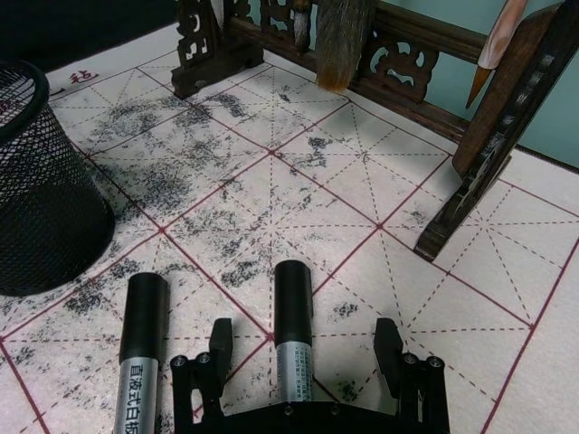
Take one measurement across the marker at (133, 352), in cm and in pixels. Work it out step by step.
Real size ≈ 1.9 cm
Edge pixels: (119, 351), (160, 356)
Size in pixels = √((160 − 119)² + (356 − 351)²) = 41 px
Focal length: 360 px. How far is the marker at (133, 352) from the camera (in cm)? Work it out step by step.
Depth = focal length × real size ÷ size in pixels = 360 × 1.9 ÷ 41 = 16.7 cm
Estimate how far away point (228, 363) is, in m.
0.146
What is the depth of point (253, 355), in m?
0.181
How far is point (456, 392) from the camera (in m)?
0.170
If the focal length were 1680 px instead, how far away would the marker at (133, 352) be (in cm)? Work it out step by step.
Depth = focal length × real size ÷ size in pixels = 1680 × 1.9 ÷ 41 = 77.9 cm
